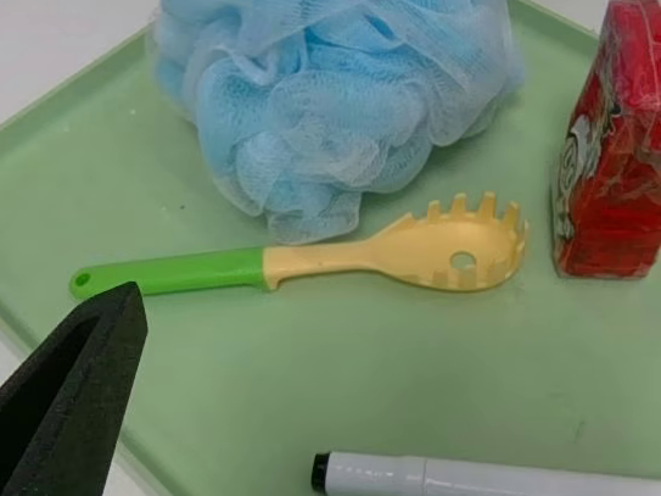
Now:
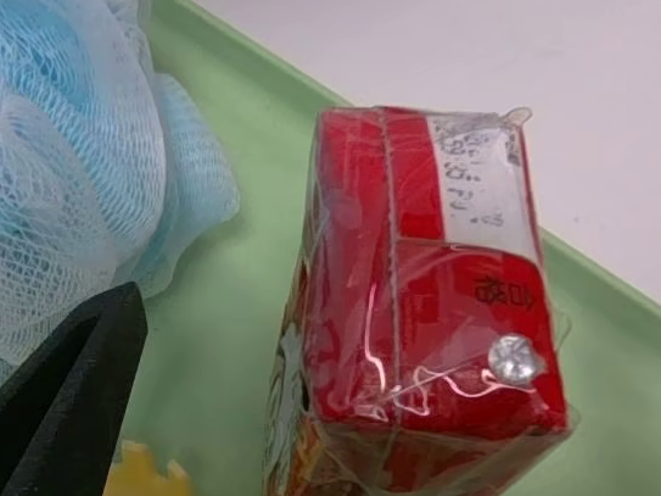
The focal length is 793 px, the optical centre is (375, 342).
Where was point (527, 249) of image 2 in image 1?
out of view
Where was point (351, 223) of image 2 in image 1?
[630, 42]
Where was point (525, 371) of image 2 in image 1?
out of view
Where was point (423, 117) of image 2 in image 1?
[655, 0]
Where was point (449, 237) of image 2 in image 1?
out of view
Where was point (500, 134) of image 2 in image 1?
out of view
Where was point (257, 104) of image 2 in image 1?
[514, 31]
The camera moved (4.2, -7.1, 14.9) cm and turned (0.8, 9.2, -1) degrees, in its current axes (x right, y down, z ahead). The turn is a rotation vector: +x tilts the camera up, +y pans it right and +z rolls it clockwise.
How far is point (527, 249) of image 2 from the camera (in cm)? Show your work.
In image 1: out of view, so can't triangulate
Depth by eye ≈ 9.6 cm
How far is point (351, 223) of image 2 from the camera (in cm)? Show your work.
In image 1: (630, 42)
Lens distortion: small
Corrected for the turn = (630, 42) rotated by (-0.8, -9.2, 1) degrees = (499, 69)
Parallax in y = 69 - 223 = -154 px
Pixels from centre = 69 - 342 = -273 px
Depth = (focal length · move down - pixels from centre · move ahead) / parallax = (793 · (-7.1) - (-273) · 14.9) / (-154) = (-5630.3 - (-4067.7)) / (-154) = -1562.6 / (-154) = 10.1 cm
